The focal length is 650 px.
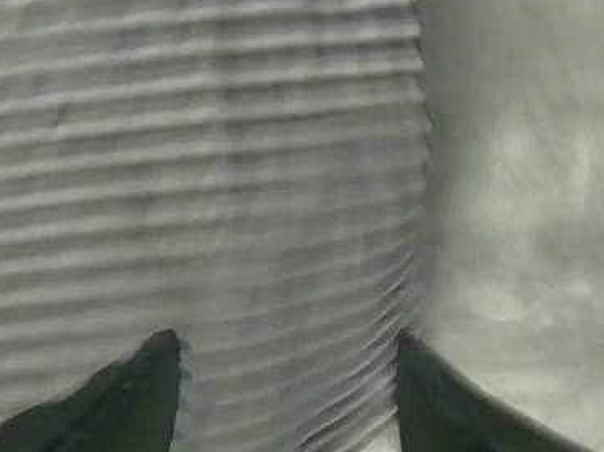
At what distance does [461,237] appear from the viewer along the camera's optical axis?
28.2 centimetres

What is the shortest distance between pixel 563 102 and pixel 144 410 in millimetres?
213

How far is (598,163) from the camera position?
0.853ft

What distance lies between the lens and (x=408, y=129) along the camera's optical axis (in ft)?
0.893

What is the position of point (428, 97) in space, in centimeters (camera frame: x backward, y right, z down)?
(-27.5, 5.3, -5.4)

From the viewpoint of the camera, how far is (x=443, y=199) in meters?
0.281

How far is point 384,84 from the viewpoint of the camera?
265 millimetres

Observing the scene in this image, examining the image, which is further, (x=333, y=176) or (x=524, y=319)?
(x=524, y=319)

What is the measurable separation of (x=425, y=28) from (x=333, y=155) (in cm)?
6.7

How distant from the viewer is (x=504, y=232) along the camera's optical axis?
27.6 cm

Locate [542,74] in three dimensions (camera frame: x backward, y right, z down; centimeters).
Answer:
(-26.0, 9.6, -6.0)

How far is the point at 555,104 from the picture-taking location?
0.261 meters

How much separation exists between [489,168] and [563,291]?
0.202 feet

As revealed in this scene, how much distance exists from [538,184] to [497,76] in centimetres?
4.8

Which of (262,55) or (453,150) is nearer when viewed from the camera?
(262,55)

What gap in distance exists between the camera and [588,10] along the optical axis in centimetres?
25.1

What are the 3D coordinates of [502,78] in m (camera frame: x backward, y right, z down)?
(-0.265, 0.081, -0.060)

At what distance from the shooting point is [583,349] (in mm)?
275

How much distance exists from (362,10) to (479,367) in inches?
6.40

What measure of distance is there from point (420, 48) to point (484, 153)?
0.051 meters
